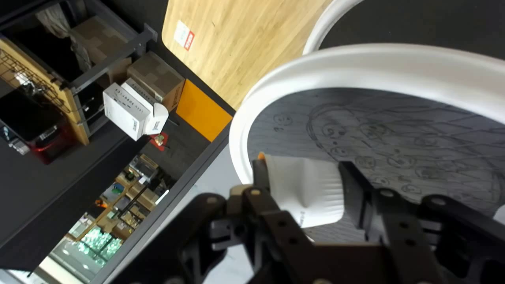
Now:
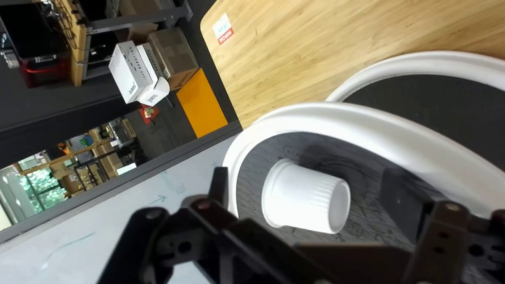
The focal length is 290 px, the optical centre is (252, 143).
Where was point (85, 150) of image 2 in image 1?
[120, 197]
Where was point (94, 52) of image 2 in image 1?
[86, 108]
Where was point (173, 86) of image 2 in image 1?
[170, 106]
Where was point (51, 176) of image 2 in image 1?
[102, 232]
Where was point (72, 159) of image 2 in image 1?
[113, 210]
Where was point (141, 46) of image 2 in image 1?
[125, 84]
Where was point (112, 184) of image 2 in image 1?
[155, 215]
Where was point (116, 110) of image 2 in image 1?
[131, 150]
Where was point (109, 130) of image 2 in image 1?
[132, 170]
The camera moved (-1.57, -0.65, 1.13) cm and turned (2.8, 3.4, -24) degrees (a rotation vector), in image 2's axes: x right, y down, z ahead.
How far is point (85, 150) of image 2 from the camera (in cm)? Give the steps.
Same point in image 1: (120, 197)
Lens distortion: small
Corrected for the turn = (120, 197) rotated by (-2.8, -3.4, 24) degrees = (84, 149)
Parallax in x = 84 - 85 = -1 px, too small to triangulate
Estimated depth: about 403.5 cm
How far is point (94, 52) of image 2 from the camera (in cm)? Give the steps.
Same point in image 1: (86, 108)
Lens distortion: small
Corrected for the turn = (86, 108) rotated by (-2.8, -3.4, 24) degrees = (92, 51)
Parallax in x = 92 - 94 = -2 px, too small to triangulate
Estimated depth: about 168.6 cm
